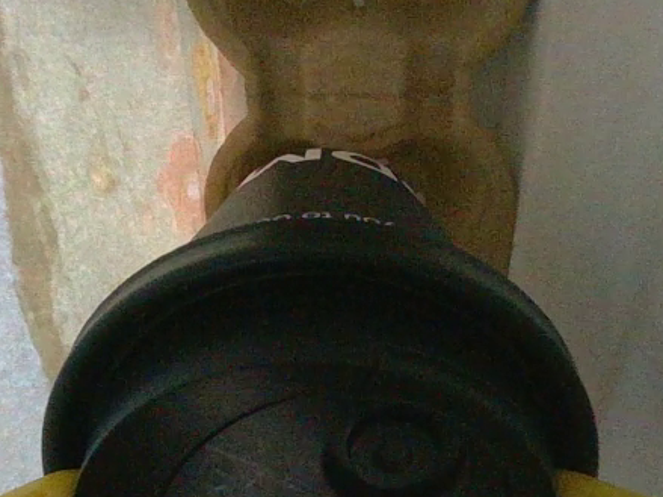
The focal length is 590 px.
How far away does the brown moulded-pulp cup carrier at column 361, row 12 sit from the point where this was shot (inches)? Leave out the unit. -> 8
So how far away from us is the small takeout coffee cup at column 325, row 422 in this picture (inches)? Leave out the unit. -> 3
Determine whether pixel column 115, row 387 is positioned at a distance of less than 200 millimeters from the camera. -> Yes.
